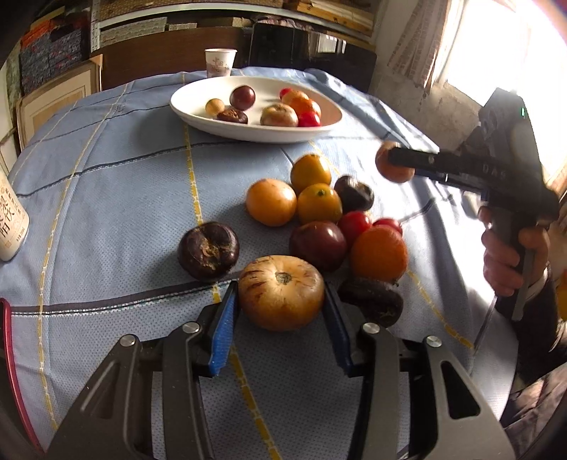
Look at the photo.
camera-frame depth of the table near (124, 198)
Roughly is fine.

~6 inches

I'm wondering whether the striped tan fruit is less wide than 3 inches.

Yes

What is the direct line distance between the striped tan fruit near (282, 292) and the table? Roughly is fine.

~7 inches

